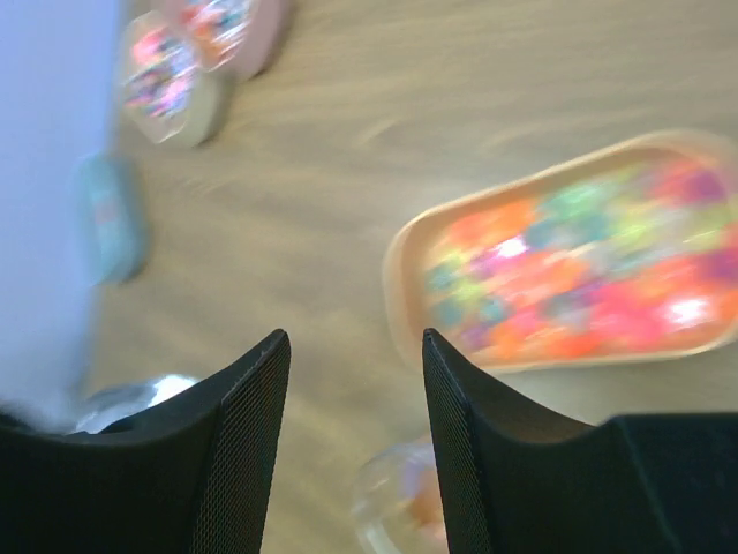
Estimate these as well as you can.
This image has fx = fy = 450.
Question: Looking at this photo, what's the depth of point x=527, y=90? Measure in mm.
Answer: about 285mm

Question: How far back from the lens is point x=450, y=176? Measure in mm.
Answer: about 320mm

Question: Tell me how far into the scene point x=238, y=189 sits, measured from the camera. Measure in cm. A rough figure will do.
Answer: about 48cm

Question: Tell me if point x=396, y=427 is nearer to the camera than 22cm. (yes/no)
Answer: no

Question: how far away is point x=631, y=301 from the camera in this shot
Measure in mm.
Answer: about 242mm

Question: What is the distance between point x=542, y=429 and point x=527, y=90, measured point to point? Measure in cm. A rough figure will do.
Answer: about 27cm

